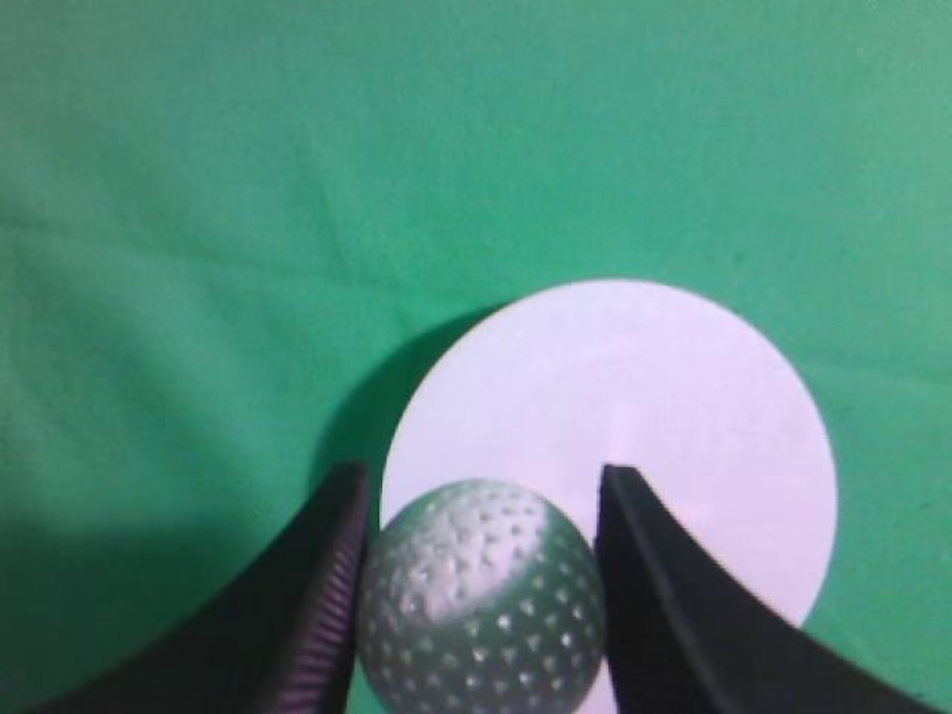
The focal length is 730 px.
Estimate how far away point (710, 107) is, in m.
0.200
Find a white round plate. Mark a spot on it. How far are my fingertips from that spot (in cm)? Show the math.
Where the fingertips would meet: pixel (489, 524), depth ~ 12.0 cm
White round plate: pixel (589, 375), depth ~ 18.9 cm
Ahead = object depth - fingertip depth = 18.9 - 12.0 = 6.9 cm
Right of the fingertips ~ 2.7 cm
Down from the fingertips ~ -2.0 cm
Distance = sqrt(ahead**2 + right**2 + down**2) = sqrt(6.9**2 + 2.7**2 + (-2.0)**2) = 7.7 cm
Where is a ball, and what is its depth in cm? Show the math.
Location: (481, 610)
Opposite edges: (360, 596), (603, 596)
Size in the image = 603 - 360 = 243 px
Actual size ~ 3.4 cm
Distance = focal length * actual size / size in the image = 730 * 3.4 / 243 = 10.2 cm
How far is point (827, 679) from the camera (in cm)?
6.6
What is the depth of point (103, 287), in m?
0.209
